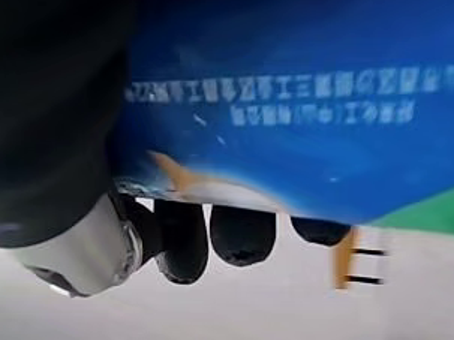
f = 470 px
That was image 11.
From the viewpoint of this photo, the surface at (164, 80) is 0.087 m away.
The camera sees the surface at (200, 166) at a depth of 0.094 m.
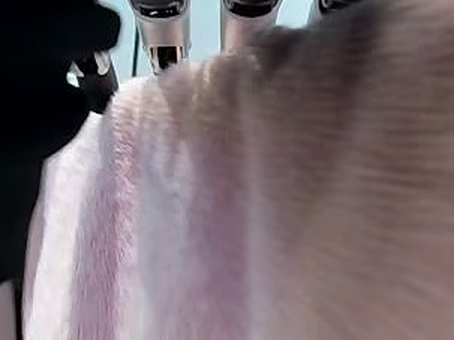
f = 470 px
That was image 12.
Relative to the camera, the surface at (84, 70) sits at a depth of 0.146 m.
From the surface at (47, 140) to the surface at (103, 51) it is 0.019 m.
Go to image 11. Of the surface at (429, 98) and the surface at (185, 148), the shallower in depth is the surface at (429, 98).
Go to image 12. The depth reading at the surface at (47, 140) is 0.074 m.
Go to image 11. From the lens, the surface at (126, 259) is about 0.123 m away.
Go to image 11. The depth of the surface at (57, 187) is 0.087 m.
